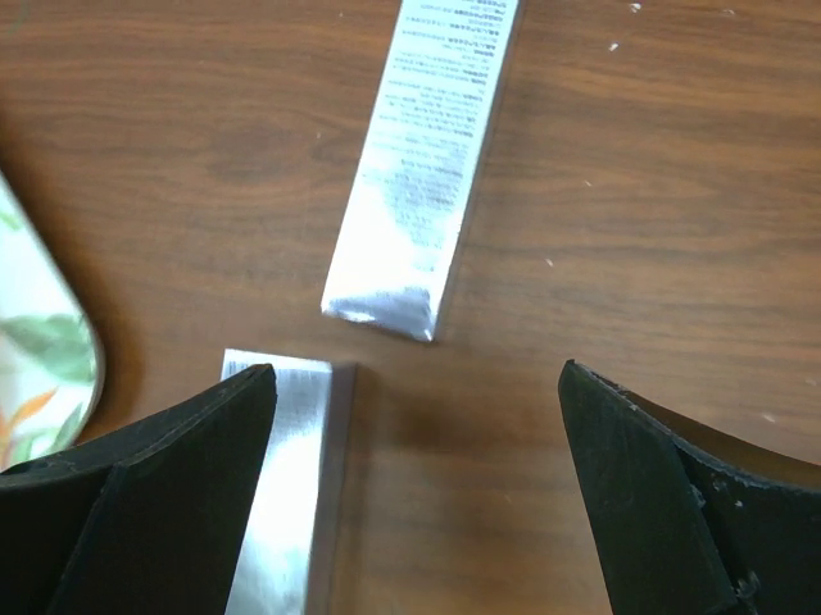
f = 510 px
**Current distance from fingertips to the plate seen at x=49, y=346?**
194 millimetres.

